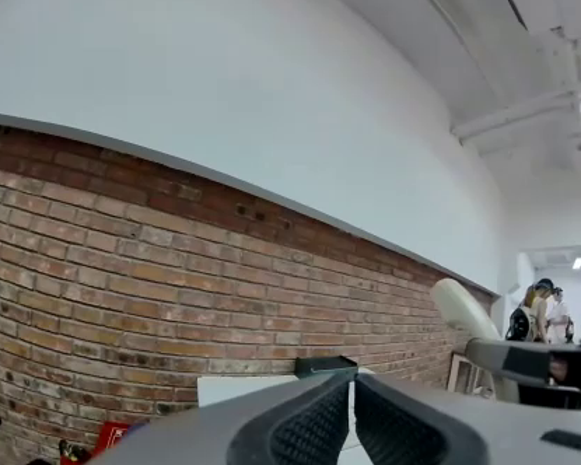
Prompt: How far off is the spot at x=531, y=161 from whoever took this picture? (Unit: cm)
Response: 171.7 cm

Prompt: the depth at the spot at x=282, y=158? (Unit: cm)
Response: 80.0 cm

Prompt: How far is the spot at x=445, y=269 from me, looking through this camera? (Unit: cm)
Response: 124.4 cm

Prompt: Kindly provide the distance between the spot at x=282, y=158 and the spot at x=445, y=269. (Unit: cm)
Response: 134.0 cm

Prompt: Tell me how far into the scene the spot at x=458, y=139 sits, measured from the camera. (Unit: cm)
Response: 170.9 cm

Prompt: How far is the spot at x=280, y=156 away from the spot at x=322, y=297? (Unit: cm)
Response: 62.4 cm

